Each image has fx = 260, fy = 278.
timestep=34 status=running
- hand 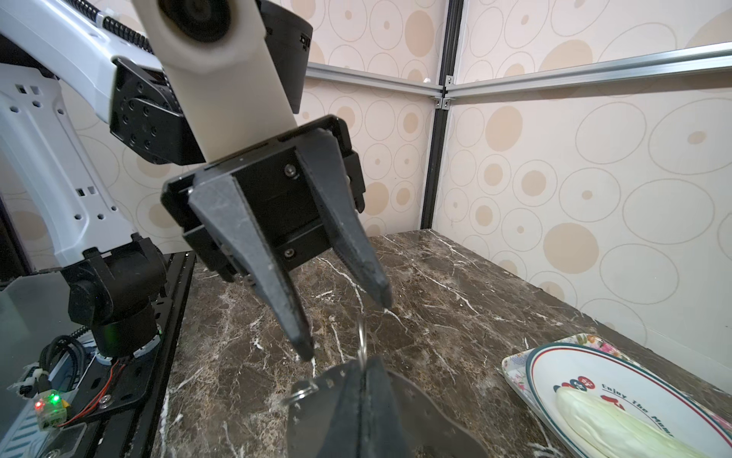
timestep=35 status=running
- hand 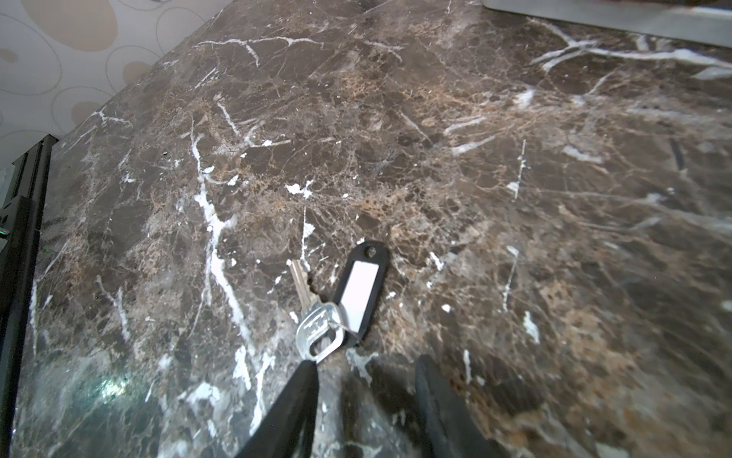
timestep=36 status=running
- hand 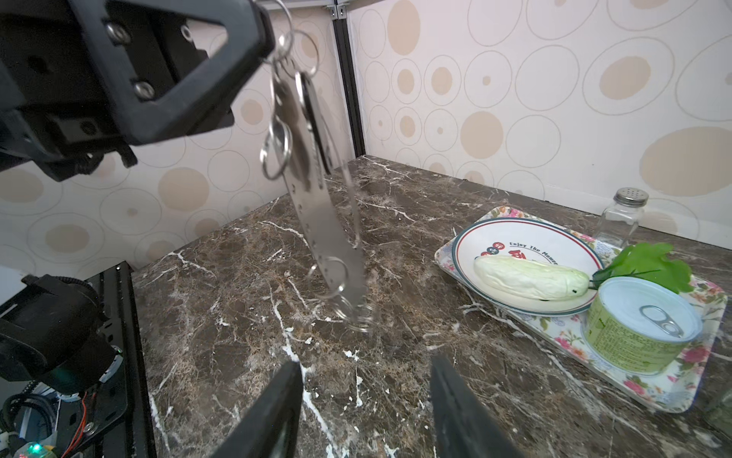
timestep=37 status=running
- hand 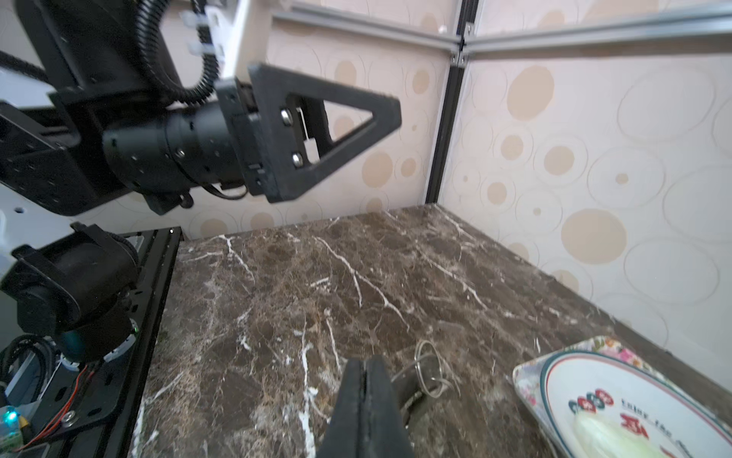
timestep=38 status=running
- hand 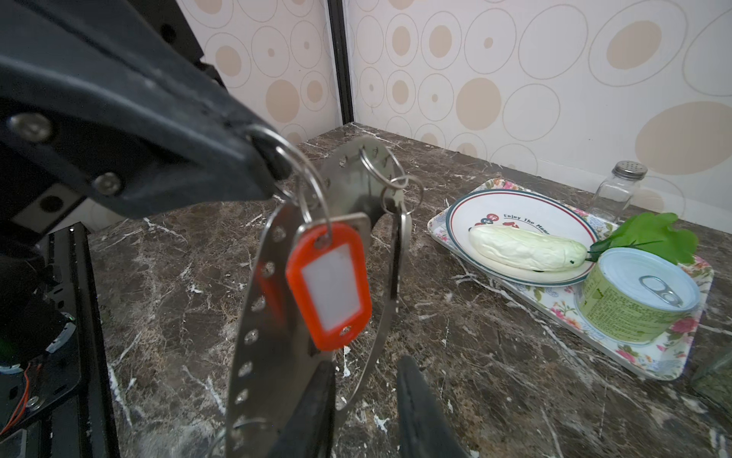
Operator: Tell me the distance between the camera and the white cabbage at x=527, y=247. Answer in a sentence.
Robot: The z-distance from the camera to the white cabbage at x=527, y=247 is 31.6 centimetres.
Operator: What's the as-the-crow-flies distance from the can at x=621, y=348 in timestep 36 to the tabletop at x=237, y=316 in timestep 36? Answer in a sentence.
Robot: The vector from the can at x=621, y=348 in timestep 36 to the tabletop at x=237, y=316 in timestep 36 has a length of 49.6 centimetres.
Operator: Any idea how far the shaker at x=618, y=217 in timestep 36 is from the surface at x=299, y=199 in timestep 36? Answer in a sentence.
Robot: The vector from the shaker at x=618, y=217 in timestep 36 to the surface at x=299, y=199 in timestep 36 has a length of 48.3 centimetres.
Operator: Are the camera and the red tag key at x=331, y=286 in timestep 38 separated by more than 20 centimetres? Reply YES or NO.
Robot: NO
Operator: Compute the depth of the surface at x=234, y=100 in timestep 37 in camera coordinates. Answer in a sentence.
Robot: Seen from the camera, the surface at x=234, y=100 in timestep 37 lies at a depth of 14.2 centimetres.
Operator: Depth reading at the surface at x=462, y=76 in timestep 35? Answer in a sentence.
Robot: The camera is separated from the surface at x=462, y=76 in timestep 35 by 17.1 centimetres.
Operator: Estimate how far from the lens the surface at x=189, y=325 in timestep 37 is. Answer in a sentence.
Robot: The distance between the lens and the surface at x=189, y=325 in timestep 37 is 37.6 centimetres.
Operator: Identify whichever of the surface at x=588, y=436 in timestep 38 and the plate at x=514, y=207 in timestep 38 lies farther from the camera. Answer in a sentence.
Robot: Of the surface at x=588, y=436 in timestep 38 and the plate at x=514, y=207 in timestep 38, the more remote from the camera is the plate at x=514, y=207 in timestep 38.
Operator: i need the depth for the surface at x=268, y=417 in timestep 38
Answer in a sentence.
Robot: From where the picture was taken, the surface at x=268, y=417 in timestep 38 is about 8.2 centimetres away.
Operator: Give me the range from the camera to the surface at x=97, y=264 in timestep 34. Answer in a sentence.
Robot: From where the picture was taken, the surface at x=97, y=264 in timestep 34 is about 28.4 centimetres away.
